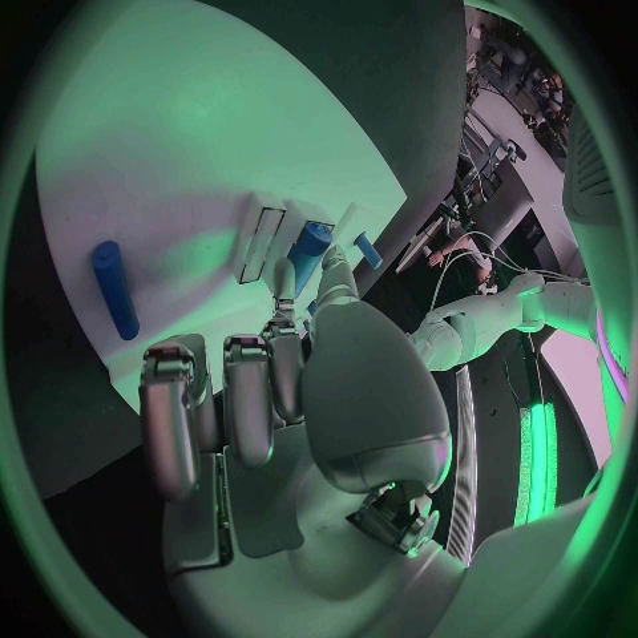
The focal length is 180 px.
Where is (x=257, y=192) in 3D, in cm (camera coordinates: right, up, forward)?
(-3.4, 6.0, 9.4)

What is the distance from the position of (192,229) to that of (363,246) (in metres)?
0.20

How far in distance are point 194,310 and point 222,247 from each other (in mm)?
51

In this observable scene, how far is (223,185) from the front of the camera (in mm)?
77

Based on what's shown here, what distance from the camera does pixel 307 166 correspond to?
4.05 inches

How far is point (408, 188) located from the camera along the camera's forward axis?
0.784 feet

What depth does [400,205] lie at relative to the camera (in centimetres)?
26.5

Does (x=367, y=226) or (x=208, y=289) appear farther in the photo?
(x=367, y=226)

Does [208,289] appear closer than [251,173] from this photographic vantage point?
No

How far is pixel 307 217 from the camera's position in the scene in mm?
115

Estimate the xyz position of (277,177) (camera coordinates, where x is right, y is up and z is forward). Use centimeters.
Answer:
(-2.3, 6.9, 9.5)

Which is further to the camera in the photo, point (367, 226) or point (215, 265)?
point (367, 226)

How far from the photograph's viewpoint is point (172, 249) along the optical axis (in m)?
0.08

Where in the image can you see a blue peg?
[116,287]

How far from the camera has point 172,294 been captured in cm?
9.7

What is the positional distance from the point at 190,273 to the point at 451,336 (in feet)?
1.27

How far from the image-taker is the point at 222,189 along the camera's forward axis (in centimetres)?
7.8

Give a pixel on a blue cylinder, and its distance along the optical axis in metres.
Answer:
(309,254), 0.129 metres

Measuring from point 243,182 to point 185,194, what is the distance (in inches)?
1.27
